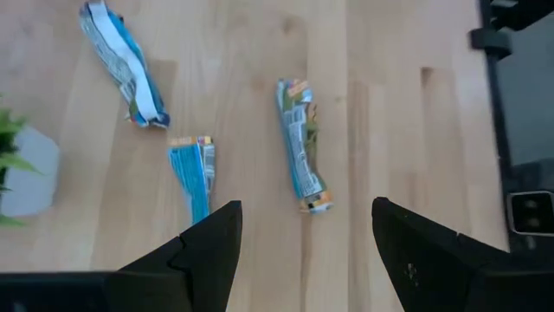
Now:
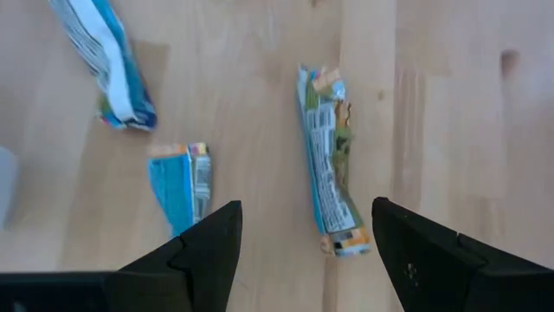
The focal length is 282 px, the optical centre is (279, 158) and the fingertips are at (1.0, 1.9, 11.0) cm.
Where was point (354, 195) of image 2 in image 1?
[321, 170]
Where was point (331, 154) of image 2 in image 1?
[303, 141]
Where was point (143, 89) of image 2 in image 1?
[159, 96]
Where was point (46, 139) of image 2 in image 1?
[81, 137]
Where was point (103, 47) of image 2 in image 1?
[128, 64]
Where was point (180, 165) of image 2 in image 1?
[192, 152]
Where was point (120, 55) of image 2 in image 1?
[143, 71]
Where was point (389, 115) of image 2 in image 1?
[344, 114]
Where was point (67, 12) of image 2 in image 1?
[97, 37]
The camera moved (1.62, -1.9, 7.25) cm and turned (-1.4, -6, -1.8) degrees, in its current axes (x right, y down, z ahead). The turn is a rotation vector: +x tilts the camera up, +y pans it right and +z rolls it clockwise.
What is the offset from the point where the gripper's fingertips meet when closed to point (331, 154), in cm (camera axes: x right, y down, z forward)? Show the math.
Same point in image 1: (303, 141)
Lens distortion: small
Without the rotation = (303, 141) rotated by (1.4, 6, 1.8) degrees = (334, 135)
Disparity in y = 135 - 154 = -19 px
Pixels from centre = 135 - 158 = -23 px
Depth = (focal length × move down - pixels from centre × move ahead) / disparity = (282 × (-1.9) - (-23) × 7.25) / (-19) = (-535.8 - (-166.75)) / (-19) = -369.05 / (-19) = 19.4 cm
Right of the camera = (x - centre x) × depth / focal length = (331 - 279) × 19.4 / 282 = 3.6 cm
Down from the camera = (y - centre y) × depth / focal length = (154 - 158) × 19.4 / 282 = -0.3 cm
Offset = (right, down, depth) - fingertips = (3.6, -0.3, 19.4) - (1.0, 1.9, 11.0) = (2.6, -2.2, 8.4) cm
Is that point where the fingertips would close? no
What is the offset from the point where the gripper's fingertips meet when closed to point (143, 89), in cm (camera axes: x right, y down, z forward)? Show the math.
Same point in image 1: (159, 96)
Lens distortion: small
Without the rotation = (159, 96) rotated by (1.4, 6, 1.8) degrees = (194, 88)
Disparity in x = 194 - 143 = 51 px
Pixels from centre = 194 - 279 = -85 px
Depth = (focal length × move right - pixels from centre × move ahead) / disparity = (282 × 1.62 - (-85) × 7.25) / 51 = (456.84 - (-616.25)) / 51 = 1073.09 / 51 = 21.0 cm
Right of the camera = (x - centre x) × depth / focal length = (143 - 279) × 21.0 / 282 = -10.1 cm
Down from the camera = (y - centre y) × depth / focal length = (89 - 158) × 21.0 / 282 = -5.1 cm
Offset = (right, down, depth) - fingertips = (-10.1, -5.1, 21.0) - (1.0, 1.9, 11.0) = (-11.1, -7.0, 10.0) cm
Is that point where the fingertips would close? no
